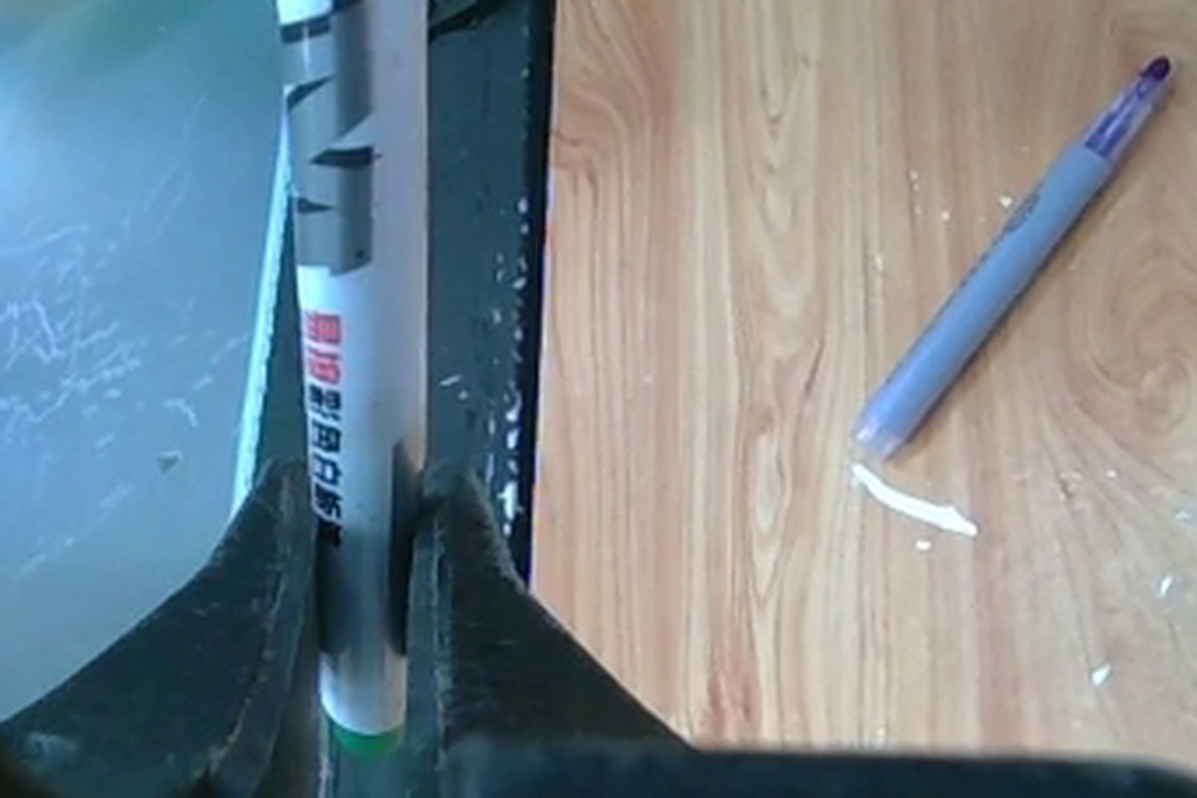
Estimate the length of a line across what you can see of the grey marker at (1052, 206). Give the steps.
Actual size: about 10.6 cm
Edge pixels: (868, 450), (1164, 60)
Size in pixels = sqrt((1164 - 868)^2 + (450 - 60)^2) = 490 px
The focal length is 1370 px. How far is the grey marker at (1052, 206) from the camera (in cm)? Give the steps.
Depth = focal length * actual size / size in pixels = 1370 * 10.6 / 490 = 29.6 cm
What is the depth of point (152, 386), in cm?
54.4
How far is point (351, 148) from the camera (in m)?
0.098
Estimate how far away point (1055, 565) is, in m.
0.275
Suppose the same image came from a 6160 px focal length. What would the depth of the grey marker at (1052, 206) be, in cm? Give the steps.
Depth = focal length * actual size / size in pixels = 6160 * 10.6 / 490 = 133.3 cm
